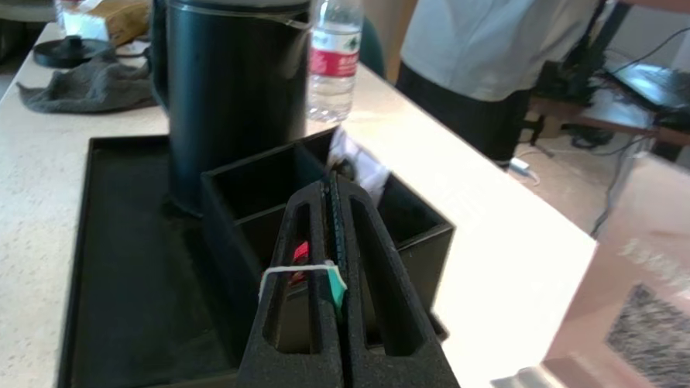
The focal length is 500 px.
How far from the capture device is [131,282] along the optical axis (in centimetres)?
35.8

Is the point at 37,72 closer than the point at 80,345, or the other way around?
the point at 80,345

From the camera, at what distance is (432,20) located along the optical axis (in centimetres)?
111.0

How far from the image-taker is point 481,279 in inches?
16.52

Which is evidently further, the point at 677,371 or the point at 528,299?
the point at 528,299

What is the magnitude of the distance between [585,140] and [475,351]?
2.978 metres

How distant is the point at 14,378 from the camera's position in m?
0.275

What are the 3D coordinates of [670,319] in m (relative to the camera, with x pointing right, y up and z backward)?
(0.158, -0.062, -0.260)

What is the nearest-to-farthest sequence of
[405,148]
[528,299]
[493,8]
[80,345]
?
[80,345] → [528,299] → [405,148] → [493,8]

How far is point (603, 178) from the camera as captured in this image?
2641 millimetres

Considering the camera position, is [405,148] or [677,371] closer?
[677,371]

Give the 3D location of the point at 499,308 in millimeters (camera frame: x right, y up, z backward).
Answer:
(115, -87, -390)

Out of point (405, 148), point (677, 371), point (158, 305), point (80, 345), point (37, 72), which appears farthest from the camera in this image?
point (37, 72)

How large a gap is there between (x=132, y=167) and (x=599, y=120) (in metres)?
0.884

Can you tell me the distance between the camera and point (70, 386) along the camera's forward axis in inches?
10.53

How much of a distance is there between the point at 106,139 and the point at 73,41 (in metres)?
0.399

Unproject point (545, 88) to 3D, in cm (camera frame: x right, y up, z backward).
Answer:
(42.2, 22.2, -112.7)

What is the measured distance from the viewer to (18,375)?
0.276m

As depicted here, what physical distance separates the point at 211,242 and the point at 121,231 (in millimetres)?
91

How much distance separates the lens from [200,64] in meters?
0.386

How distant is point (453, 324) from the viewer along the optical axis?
0.369m

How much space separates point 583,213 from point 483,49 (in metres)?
1.554

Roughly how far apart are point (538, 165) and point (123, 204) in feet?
8.485
